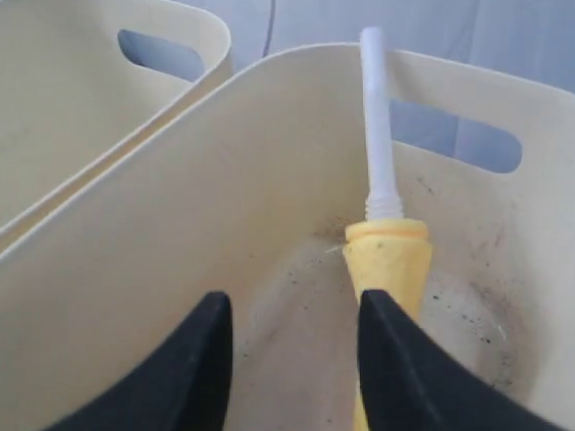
At what distance from the camera does point (311, 77) appear? Report lengths in meters.
The camera is 0.264 meters from point (311, 77).

How far is point (156, 8) away from point (372, 208)? Report lengths in meters.
Around 0.195 meters.

I'm trying to figure out if point (156, 8) or point (115, 172) is closer to the camera. Which?
Going with point (115, 172).

Which is farther from the spot the photo was taken from, point (372, 208) or point (340, 355)?
Farther: point (340, 355)

Compute the depth of point (421, 170) in camera coordinates. Report lengths in meters.
Roughly 0.277 meters.

How far is point (245, 145) from me, looking through this camera? Report lengths in meters.
0.258 meters or so.

Next, the distance between point (115, 172) and point (311, 77). Report lengths in meters.
Roughly 0.117 meters.

